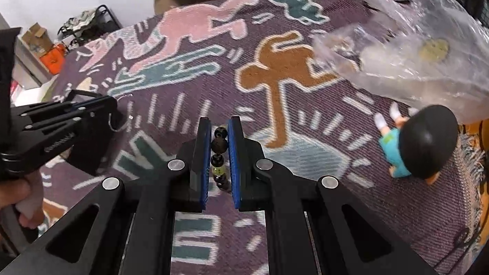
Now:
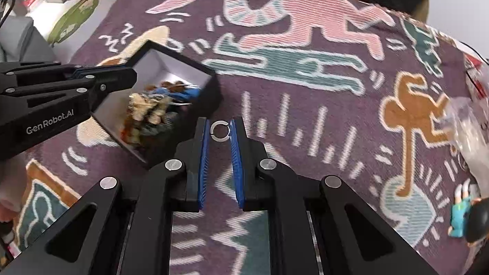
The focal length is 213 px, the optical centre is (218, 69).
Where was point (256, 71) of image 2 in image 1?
[137, 86]
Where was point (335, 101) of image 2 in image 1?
[191, 86]
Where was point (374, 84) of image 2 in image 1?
[232, 60]
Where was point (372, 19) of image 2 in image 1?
[234, 8]
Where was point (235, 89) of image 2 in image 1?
[124, 102]
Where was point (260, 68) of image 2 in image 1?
[140, 83]
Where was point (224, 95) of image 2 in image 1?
[118, 108]
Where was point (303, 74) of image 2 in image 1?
[168, 76]
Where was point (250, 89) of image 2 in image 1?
[133, 99]
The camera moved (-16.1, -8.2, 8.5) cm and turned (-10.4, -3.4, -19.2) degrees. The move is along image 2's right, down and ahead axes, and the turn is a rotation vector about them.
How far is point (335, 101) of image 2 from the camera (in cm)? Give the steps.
Same point in image 1: (191, 86)
Lens distortion: too large to triangulate
Depth by eye ≈ 23.1 cm
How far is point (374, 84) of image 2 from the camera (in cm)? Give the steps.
Same point in image 1: (232, 60)
Lens distortion: too large to triangulate
Depth by eye ≈ 23.4 cm
